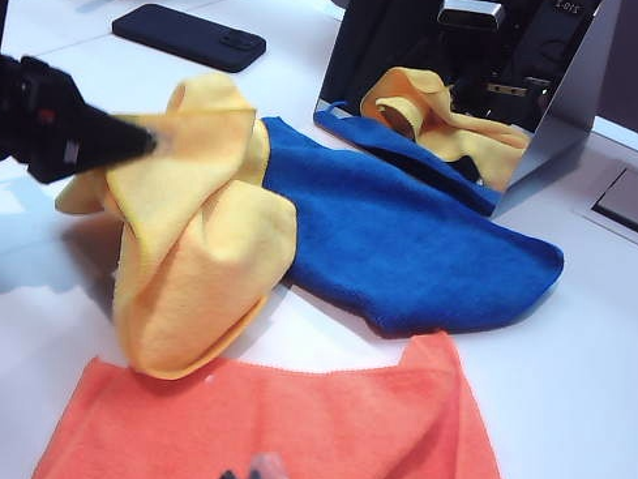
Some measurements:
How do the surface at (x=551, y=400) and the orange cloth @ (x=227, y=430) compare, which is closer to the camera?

the orange cloth @ (x=227, y=430)

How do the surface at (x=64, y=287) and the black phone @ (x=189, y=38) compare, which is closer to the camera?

the surface at (x=64, y=287)

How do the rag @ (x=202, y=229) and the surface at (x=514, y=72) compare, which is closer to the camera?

the rag @ (x=202, y=229)

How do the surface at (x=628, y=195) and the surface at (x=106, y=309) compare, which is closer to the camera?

the surface at (x=106, y=309)

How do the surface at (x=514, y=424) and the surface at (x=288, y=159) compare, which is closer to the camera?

the surface at (x=514, y=424)

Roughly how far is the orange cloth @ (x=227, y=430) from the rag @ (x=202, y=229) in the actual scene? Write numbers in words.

four inches

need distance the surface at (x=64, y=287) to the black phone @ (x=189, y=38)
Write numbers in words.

fourteen inches

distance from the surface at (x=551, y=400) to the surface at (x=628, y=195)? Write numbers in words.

ten inches

